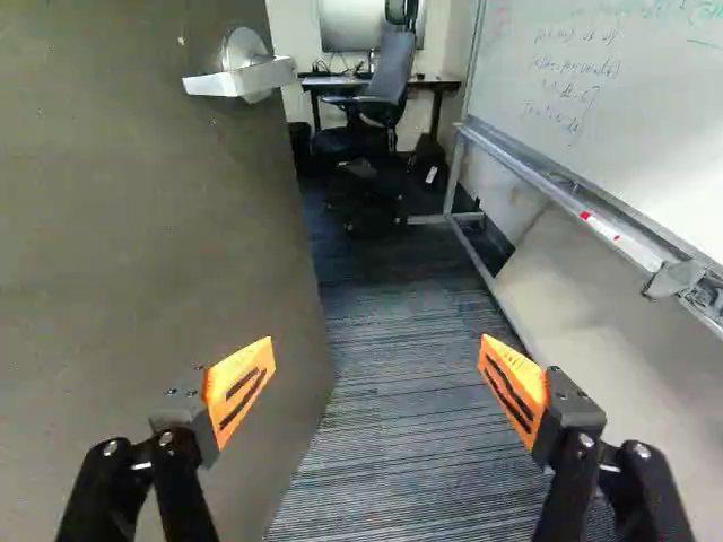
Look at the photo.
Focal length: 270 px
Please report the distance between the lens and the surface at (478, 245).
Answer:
roughly 1.767 meters
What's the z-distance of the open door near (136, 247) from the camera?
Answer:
roughly 0.281 meters
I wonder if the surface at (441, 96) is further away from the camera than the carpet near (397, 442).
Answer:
yes
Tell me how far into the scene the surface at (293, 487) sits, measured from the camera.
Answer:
roughly 0.829 meters
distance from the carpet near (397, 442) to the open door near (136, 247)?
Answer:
roughly 0.932 meters
